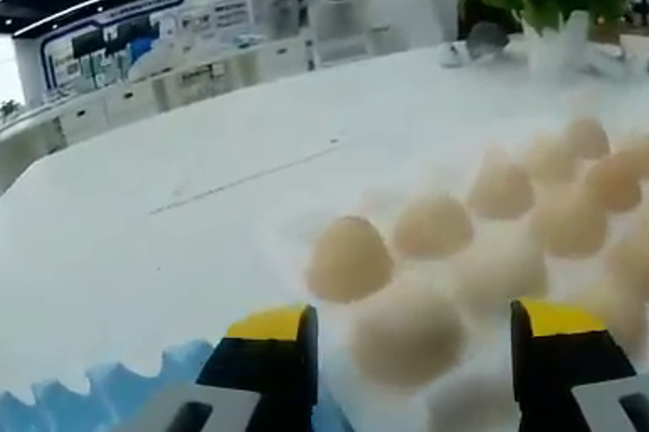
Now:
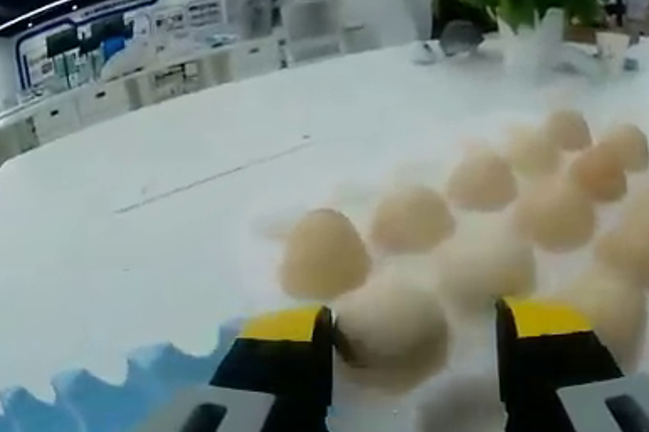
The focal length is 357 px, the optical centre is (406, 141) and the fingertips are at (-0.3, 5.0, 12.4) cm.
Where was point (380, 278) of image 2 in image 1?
[400, 283]
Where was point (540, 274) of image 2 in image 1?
[551, 281]
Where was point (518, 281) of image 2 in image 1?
[530, 287]
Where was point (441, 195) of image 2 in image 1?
[462, 204]
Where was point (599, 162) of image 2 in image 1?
[615, 171]
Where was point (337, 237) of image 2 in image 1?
[362, 244]
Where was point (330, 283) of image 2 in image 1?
[353, 287]
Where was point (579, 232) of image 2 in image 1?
[590, 241]
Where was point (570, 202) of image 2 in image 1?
[584, 211]
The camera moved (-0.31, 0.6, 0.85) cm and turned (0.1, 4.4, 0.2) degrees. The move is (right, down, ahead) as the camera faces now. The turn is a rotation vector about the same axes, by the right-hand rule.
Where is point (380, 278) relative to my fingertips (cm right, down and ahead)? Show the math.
In image 1: (400, 283)
Lens distortion: small
Corrected for the turn = (400, 283) rotated by (-0.1, -4.4, -0.2) degrees = (373, 284)
Parallax in x = 373 - 380 = -7 px, too small to triangulate
Depth ≈ 14.6 cm
Right of the camera ≈ -1.1 cm
Down from the camera ≈ 5.9 cm
Offset = (right, down, depth) - fingertips = (-1.1, 5.9, 14.6) - (-0.3, 5.0, 12.4) = (-0.8, 0.9, 2.2) cm
Between the fingers? no
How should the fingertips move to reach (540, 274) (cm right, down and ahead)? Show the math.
In image 1: (551, 281)
Lens distortion: too large to triangulate
Depth ≈ 13.8 cm
Right of the camera ≈ 5.7 cm
Down from the camera ≈ 5.7 cm
Offset = (right, down, depth) - fingertips = (5.7, 5.7, 13.8) - (-0.3, 5.0, 12.4) = (6.0, 0.7, 1.4) cm
Between the fingers? no
